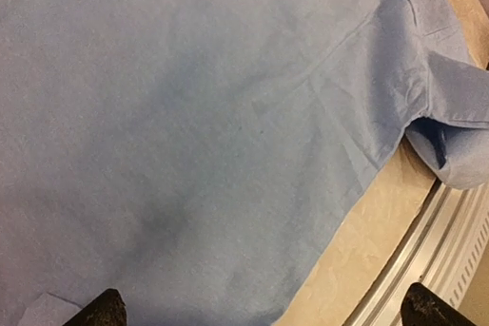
tool-frame planar fingertip move to the blue cloth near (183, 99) (centimeters; use signs: + is right and down): -4.5, -2.4
